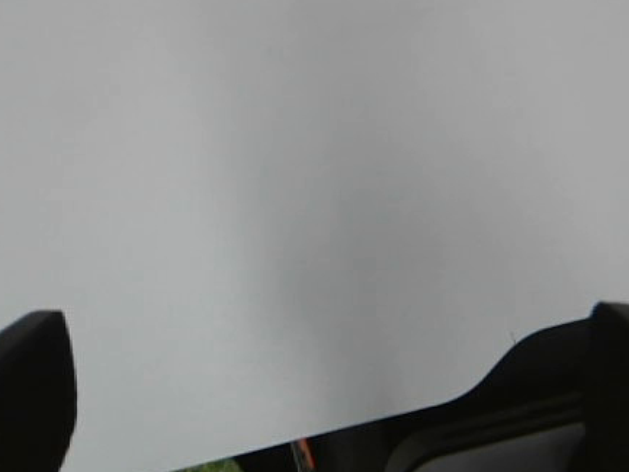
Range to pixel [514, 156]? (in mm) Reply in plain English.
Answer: Pixel [514, 156] sits 382 millimeters from the camera.
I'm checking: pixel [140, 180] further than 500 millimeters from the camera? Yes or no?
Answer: no
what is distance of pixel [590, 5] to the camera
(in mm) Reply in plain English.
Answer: The depth of pixel [590, 5] is 382 millimeters.
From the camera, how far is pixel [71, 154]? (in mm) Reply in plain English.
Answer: The distance from the camera to pixel [71, 154] is 386 millimeters.
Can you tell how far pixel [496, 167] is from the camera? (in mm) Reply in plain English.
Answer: From the viewpoint of this photo, pixel [496, 167] is 382 millimeters away.
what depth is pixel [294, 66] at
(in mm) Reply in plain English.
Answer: The estimated depth of pixel [294, 66] from the camera is 385 millimeters.
